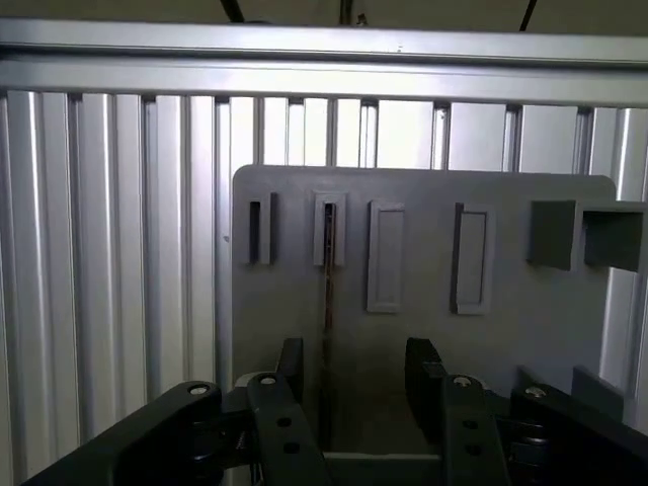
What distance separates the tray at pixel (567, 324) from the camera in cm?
Maybe 22.1 centimeters.

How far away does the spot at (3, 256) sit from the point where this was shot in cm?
Close to 22.1 centimeters.

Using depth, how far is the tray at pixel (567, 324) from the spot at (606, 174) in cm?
8.6 centimeters or so.

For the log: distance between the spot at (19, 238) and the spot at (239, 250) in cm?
My estimate is 12.5 centimeters.

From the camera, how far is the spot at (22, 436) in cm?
23.1 centimeters from the camera.

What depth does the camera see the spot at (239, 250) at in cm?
Estimated at 21.4 centimeters.

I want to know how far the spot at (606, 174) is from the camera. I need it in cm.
The camera is 22.0 centimeters from the spot at (606, 174).

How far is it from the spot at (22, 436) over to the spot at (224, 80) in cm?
Straight line: 23.5 centimeters.

